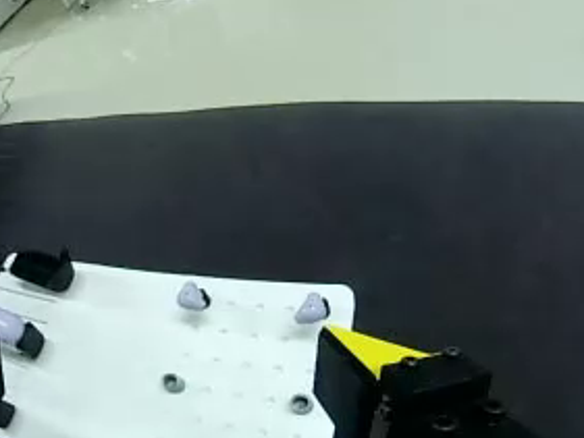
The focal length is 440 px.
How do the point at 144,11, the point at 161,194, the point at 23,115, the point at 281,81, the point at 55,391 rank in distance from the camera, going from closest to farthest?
the point at 55,391, the point at 161,194, the point at 281,81, the point at 23,115, the point at 144,11

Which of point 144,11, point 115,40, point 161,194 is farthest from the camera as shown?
point 144,11

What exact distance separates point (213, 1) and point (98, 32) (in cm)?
79.1

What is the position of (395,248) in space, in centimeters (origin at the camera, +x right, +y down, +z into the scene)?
(7.2, 2.0, 29.6)

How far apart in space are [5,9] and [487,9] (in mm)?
3930

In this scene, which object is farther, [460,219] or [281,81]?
[281,81]

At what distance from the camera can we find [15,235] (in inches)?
14.16

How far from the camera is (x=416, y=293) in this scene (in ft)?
0.901

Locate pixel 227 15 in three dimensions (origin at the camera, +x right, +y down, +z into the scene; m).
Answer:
(-0.302, -1.077, 2.144)

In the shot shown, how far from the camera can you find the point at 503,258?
0.276 m

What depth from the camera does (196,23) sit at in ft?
7.068

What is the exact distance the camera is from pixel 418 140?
0.350 metres

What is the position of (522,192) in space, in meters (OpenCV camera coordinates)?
(0.178, -0.016, 0.302)

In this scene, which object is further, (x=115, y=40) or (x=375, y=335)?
(x=115, y=40)

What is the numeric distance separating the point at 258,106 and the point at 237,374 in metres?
0.249

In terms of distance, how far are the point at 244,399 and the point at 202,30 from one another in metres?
2.184

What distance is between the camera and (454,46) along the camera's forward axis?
5.312ft

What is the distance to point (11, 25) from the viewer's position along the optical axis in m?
3.001

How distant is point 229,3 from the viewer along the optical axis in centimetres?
221.4

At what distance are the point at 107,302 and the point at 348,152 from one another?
220 millimetres

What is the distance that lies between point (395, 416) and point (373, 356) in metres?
0.019

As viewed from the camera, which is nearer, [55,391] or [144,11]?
[55,391]

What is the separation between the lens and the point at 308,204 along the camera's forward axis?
330mm
